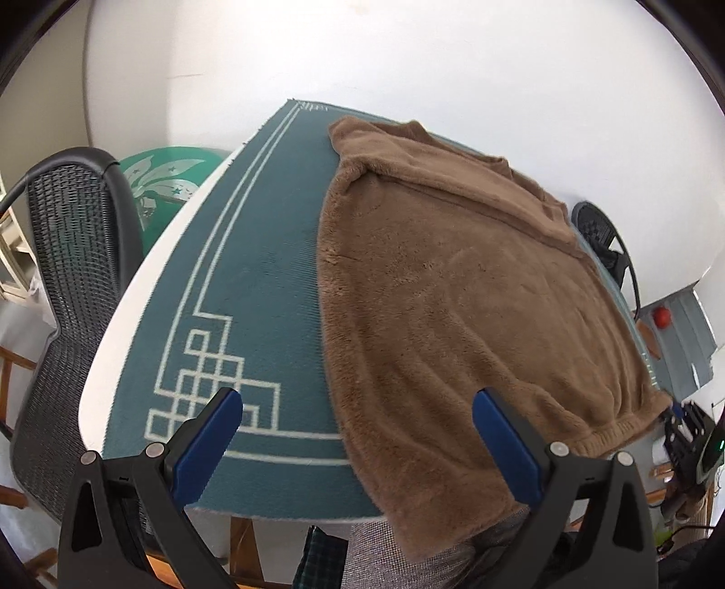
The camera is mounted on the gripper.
Work out how far pixel (352, 337) is from the camera's viewpoint. (Unit: millimetres) Tell me briefly.
Answer: Roughly 161 mm from the viewpoint.
Work out how far pixel (410, 458) is from the camera's viewpoint. (Unit: millimetres) Tell me briefly.
Answer: Roughly 121 mm from the viewpoint.
Work out how far pixel (399, 207) is from the camera's viewpoint. (Unit: millimetres) Tell me briefly.
Answer: Roughly 269 mm from the viewpoint.
Work out how far pixel (215, 381) is from the camera's viewpoint. (Unit: millimetres) Tell me briefly.
Answer: Roughly 135 mm from the viewpoint.
Work out how far pixel (177, 225) is from the camera's viewpoint. (Unit: millimetres) Tell me briefly.
Answer: Roughly 194 mm from the viewpoint.
Work out how far pixel (386, 229) is from the camera's viewpoint. (Unit: millimetres) Tell me briefly.
Answer: Roughly 239 mm from the viewpoint.
